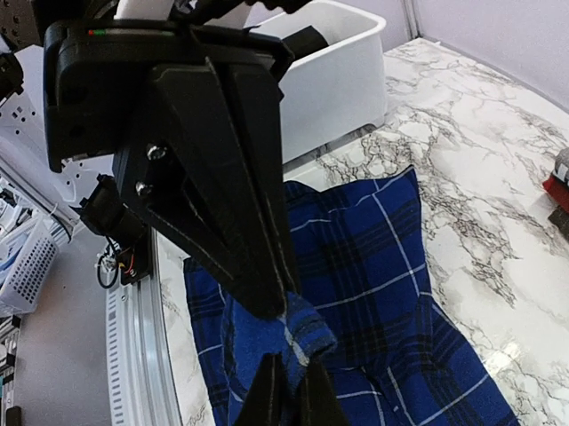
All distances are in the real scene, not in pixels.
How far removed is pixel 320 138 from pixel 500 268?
0.302 meters

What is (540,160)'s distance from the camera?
0.305 metres

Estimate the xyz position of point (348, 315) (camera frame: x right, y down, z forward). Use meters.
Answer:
(0.070, 0.103, 0.284)

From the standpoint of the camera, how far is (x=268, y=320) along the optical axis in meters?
0.096

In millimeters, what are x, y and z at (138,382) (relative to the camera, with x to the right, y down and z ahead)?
(-191, 237, 346)

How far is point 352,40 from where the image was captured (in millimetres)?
324

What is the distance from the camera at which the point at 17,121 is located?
11.17 inches

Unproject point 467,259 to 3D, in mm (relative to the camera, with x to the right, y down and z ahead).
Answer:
(206, 53, 286)

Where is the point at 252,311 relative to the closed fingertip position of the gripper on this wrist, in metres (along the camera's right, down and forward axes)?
(-0.009, -0.019, 0.003)

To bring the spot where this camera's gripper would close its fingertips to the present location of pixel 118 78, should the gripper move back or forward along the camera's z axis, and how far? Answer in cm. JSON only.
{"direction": "back", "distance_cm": 2.1}

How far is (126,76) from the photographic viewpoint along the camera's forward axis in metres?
0.073

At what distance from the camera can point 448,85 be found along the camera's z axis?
0.460m

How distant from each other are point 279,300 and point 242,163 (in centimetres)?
4.2

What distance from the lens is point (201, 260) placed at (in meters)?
0.102

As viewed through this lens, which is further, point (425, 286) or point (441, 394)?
point (425, 286)

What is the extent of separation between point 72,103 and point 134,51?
0.023 metres

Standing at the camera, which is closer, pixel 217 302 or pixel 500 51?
pixel 217 302

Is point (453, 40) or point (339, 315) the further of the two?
point (453, 40)

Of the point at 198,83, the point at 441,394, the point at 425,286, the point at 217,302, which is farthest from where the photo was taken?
the point at 217,302

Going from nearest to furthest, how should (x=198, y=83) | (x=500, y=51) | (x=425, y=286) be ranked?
1. (x=198, y=83)
2. (x=425, y=286)
3. (x=500, y=51)

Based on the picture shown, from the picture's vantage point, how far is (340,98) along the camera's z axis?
1.291 feet

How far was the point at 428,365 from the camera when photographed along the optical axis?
0.218 meters

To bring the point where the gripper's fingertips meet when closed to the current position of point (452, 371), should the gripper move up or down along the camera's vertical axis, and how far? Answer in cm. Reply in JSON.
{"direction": "down", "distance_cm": 9.2}

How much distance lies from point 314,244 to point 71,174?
1.170ft

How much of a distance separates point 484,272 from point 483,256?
0.020 metres

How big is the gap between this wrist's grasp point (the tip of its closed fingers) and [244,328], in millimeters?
20

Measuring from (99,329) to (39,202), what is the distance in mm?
396
